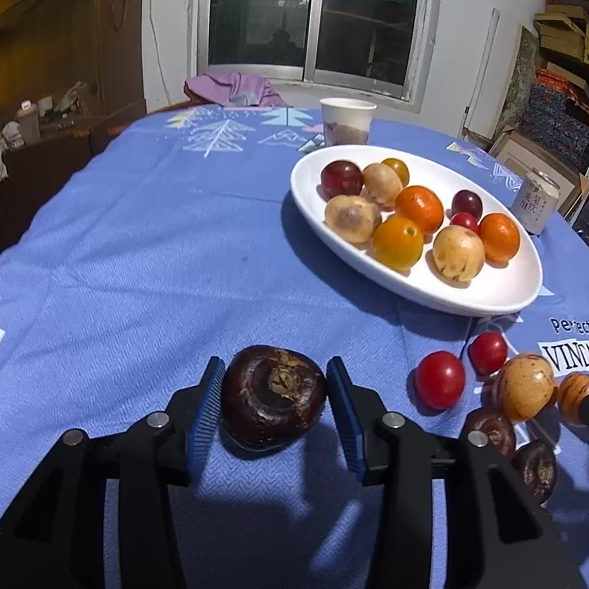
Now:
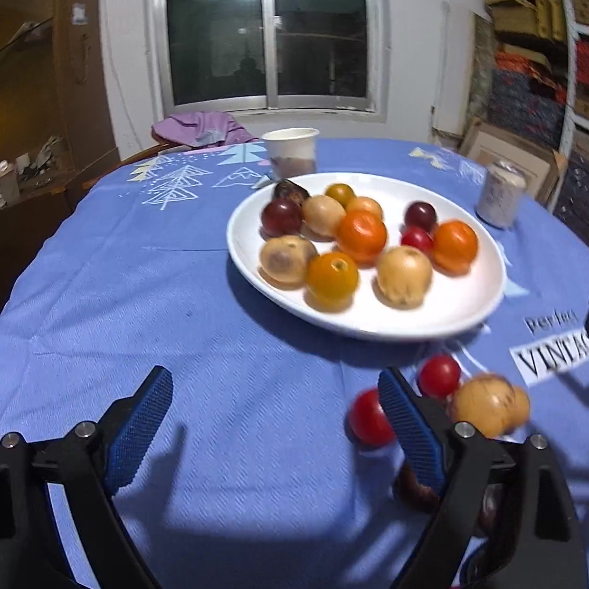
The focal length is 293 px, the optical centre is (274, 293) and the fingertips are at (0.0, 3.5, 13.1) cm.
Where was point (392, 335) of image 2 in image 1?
[454, 304]
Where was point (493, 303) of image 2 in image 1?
[533, 296]
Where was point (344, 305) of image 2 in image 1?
[406, 271]
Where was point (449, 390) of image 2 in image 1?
[497, 364]
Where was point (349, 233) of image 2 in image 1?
[411, 205]
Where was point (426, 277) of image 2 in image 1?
[480, 258]
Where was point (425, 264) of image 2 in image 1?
[480, 246]
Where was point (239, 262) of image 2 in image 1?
[309, 212]
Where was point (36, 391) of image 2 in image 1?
[58, 327]
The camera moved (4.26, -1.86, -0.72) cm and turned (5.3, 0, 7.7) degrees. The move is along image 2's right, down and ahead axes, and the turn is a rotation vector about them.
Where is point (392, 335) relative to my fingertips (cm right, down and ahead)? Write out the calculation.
In image 1: (454, 304)
Lens distortion: too large to triangulate
Estimated depth ≈ 15.5 cm
Right of the camera ≈ 6.7 cm
Down from the camera ≈ 2.4 cm
Offset = (right, down, depth) − fingertips = (6.7, 2.4, 15.5) − (0.0, 3.5, 13.1) = (6.7, -1.1, 2.4) cm
Between the fingers? no
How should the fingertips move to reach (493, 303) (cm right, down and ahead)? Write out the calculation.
In image 1: (533, 296)
Lens distortion: too large to triangulate
Estimated depth ≈ 16.5 cm
Right of the camera ≈ 15.6 cm
Down from the camera ≈ 0.8 cm
Offset = (right, down, depth) − fingertips = (15.6, 0.8, 16.5) − (0.0, 3.5, 13.1) = (15.6, -2.7, 3.4) cm
Between the fingers? no
